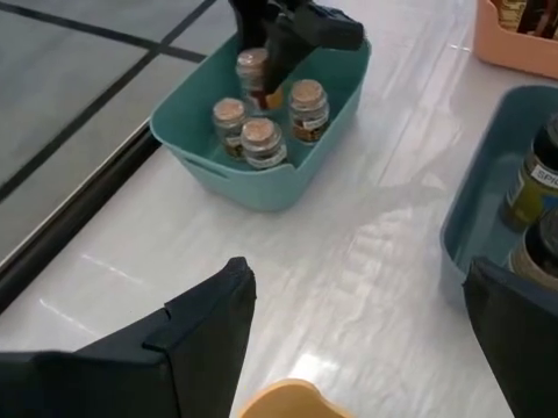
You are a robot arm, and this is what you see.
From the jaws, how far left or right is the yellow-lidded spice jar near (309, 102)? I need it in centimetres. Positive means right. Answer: -2.5
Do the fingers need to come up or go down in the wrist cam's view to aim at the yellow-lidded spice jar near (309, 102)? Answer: up
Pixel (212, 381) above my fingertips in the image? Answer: no
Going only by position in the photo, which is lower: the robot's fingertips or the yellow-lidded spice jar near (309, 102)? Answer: the robot's fingertips
